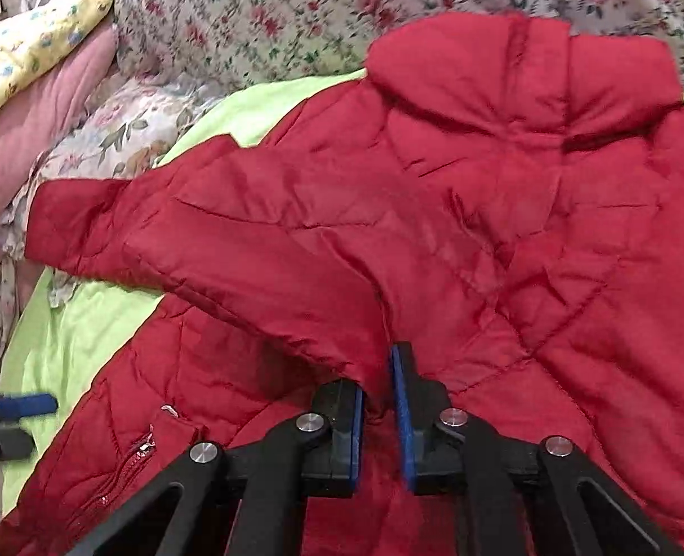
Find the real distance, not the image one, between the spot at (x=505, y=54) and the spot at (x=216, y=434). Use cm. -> That's roughly 29.5cm.
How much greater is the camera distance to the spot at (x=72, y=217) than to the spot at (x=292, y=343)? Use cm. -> I'd say 28.0cm.
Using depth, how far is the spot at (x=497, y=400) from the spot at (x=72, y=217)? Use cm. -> Around 53.9cm, point to point.
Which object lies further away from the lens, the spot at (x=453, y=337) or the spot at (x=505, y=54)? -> The spot at (x=505, y=54), I'd say.
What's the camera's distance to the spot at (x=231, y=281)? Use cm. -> The depth is 10.5cm.
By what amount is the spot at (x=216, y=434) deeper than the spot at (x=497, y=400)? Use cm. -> I'd say 4.3cm.
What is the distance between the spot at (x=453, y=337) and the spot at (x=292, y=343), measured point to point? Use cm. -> Looks like 5.8cm.
